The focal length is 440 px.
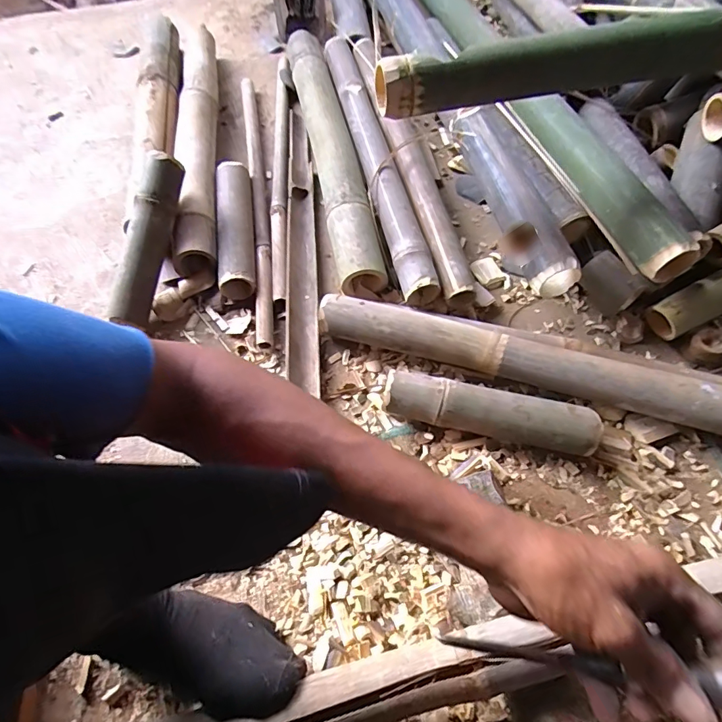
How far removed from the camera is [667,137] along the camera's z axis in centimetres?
74.8

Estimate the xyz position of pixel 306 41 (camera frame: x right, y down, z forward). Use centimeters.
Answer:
(-11.0, -65.1, 90.1)

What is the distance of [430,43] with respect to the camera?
0.870 metres

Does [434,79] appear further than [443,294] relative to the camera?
No

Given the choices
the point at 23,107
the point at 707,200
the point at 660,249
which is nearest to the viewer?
the point at 660,249

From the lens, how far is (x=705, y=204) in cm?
63.6

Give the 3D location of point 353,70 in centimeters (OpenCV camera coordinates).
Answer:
(-1.5, -56.0, 85.2)

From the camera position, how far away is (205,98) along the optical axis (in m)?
0.816

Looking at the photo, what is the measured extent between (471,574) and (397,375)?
0.239 metres

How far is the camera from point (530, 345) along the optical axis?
0.576 m

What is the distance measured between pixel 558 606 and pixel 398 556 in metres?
0.301

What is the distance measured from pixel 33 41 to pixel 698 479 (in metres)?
1.591

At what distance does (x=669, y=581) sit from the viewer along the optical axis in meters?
0.256

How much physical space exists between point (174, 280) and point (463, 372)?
47.6 centimetres

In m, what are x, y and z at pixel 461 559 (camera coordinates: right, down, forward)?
(0.062, 0.124, 0.275)

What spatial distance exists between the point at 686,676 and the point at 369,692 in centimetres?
26.2

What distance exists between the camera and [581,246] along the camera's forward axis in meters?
0.705

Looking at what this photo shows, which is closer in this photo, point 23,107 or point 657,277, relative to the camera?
point 657,277

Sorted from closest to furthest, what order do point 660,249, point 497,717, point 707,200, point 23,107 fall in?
point 497,717
point 660,249
point 707,200
point 23,107

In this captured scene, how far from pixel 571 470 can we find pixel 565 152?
0.453 m

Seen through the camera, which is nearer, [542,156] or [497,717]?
[497,717]

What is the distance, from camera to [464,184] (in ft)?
2.558

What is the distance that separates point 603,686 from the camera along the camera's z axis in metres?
0.282
